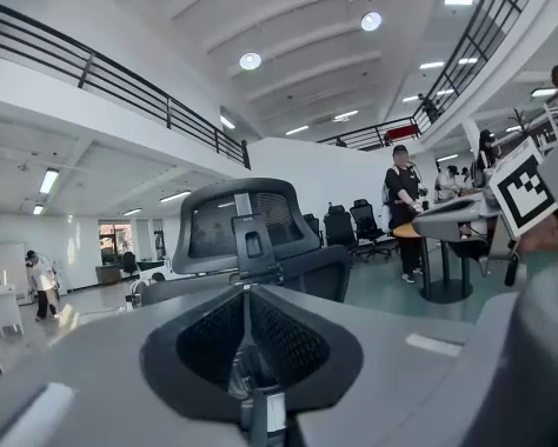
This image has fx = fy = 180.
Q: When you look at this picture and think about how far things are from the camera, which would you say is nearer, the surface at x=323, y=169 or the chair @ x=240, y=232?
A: I'd say the chair @ x=240, y=232.
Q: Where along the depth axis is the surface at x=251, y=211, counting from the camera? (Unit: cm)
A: The depth is 36.5 cm.
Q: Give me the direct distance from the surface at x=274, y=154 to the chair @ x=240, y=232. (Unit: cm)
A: Straight line: 475.3 cm.
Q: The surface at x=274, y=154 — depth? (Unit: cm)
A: It's 466.8 cm away.
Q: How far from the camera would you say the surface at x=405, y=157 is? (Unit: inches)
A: The depth is 78.2 in.
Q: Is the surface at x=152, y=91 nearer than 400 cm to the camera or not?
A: Yep
